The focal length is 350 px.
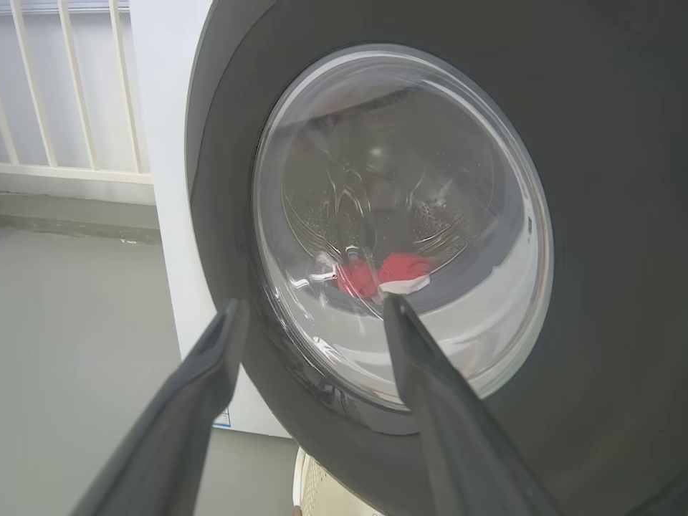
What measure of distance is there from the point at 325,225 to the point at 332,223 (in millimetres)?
11

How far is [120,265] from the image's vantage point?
112.9 centimetres

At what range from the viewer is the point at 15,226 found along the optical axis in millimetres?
1219

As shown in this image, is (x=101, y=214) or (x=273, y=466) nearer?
(x=273, y=466)

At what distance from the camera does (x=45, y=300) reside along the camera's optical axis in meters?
0.94

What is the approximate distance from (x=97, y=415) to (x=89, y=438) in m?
0.05

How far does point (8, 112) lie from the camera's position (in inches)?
40.29

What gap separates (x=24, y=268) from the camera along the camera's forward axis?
3.506 feet

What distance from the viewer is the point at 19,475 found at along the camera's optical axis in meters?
0.52

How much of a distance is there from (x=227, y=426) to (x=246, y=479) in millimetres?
97

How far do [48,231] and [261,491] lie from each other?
1.30m

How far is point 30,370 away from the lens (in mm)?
715

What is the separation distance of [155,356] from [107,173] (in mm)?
739

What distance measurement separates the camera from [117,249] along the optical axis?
1208 mm

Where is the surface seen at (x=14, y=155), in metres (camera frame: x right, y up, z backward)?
(-1.160, 0.364, -1.091)

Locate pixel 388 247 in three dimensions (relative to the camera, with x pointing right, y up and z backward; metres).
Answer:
(0.067, 0.015, -0.525)

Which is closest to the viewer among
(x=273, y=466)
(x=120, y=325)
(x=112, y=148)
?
(x=273, y=466)

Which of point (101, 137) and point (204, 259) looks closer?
point (204, 259)

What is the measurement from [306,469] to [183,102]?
0.48 m

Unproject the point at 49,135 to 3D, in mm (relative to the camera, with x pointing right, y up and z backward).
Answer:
(-996, 415, -1065)

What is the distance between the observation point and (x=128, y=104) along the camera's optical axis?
3.290 ft

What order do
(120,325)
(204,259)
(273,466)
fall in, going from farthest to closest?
1. (120,325)
2. (273,466)
3. (204,259)

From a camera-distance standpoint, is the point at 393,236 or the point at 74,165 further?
the point at 74,165
